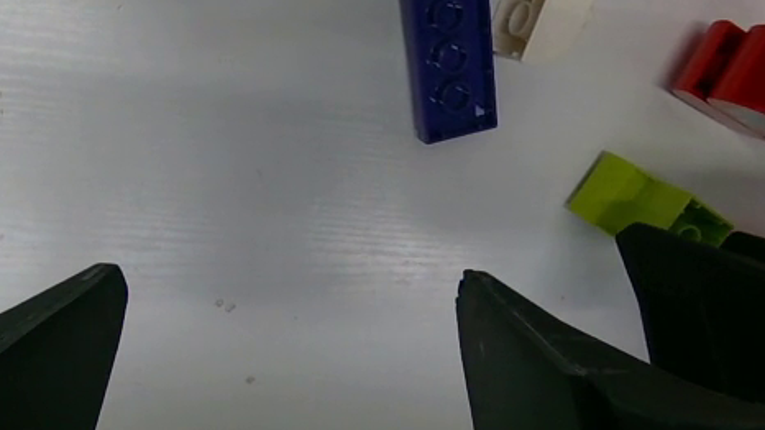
[request] How much approach distance remains between the fingertips and the lime green lego? Roughly is fine.
[reply] 10 cm
[request] Where does the lime green lego sit, left or right, with respect to the gripper?
[reply] right
[request] Tell me the along-axis distance from the gripper's tips to the blue brick. Roughly is fine.
[reply] 13 cm
[request] Say whether the arm needs to shift left or right to align with the blue brick.
[reply] right
